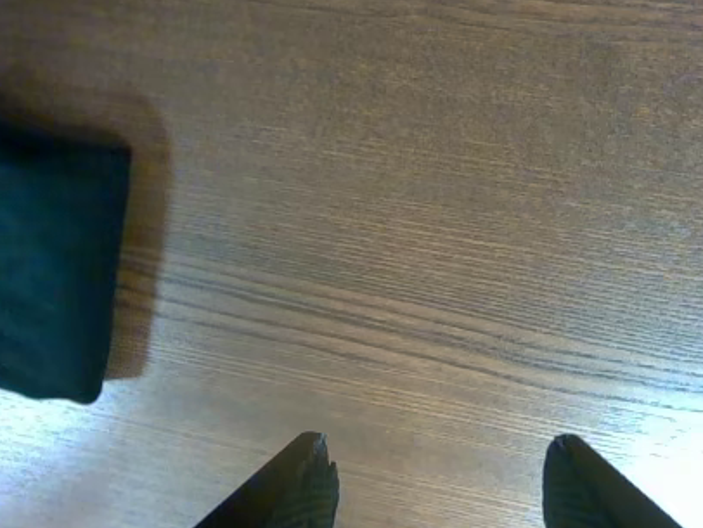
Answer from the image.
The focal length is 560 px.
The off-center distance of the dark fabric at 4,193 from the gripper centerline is 9 inches to the left.
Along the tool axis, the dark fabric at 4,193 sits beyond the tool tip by 8 inches.
